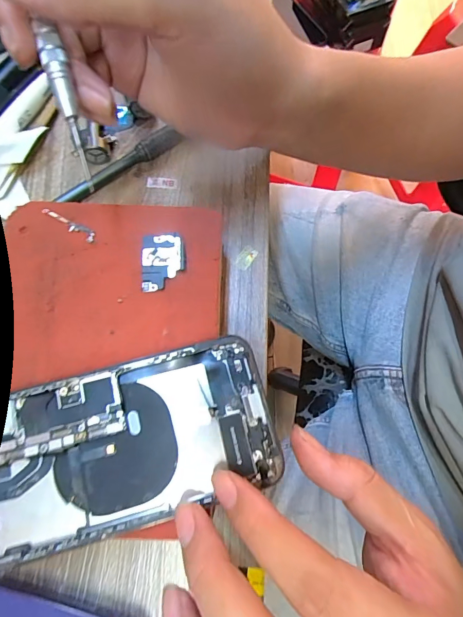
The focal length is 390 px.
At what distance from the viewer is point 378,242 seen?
425 millimetres

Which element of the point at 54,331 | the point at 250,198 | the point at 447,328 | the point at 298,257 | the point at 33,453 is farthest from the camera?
the point at 298,257

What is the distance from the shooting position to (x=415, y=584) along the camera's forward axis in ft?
0.50

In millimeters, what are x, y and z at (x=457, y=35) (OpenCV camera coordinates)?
(399, -483, 688)

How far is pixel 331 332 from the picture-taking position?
0.45 metres

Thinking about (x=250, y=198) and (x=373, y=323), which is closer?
(x=250, y=198)

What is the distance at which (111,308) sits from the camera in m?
0.19

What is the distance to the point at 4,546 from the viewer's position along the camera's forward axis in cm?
16.1

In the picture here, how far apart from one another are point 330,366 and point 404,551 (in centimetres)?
36.0

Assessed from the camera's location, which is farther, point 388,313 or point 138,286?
point 388,313

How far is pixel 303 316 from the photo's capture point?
1.548ft

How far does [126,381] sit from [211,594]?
9.1cm

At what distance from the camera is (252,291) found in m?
0.24

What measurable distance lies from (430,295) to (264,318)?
8.38 inches

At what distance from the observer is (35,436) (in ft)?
0.56

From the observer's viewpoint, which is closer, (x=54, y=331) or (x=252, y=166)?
(x=54, y=331)

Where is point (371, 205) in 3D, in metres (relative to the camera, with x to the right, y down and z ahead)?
(0.160, -0.117, 0.444)

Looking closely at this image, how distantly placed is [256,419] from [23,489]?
0.10m

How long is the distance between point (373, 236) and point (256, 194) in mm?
217

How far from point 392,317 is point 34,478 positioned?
346mm

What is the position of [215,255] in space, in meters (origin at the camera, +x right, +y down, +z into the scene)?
(-0.009, -0.028, 0.205)

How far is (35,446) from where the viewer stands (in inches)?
6.66

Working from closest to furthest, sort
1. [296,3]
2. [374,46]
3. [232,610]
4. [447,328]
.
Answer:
[232,610], [447,328], [374,46], [296,3]
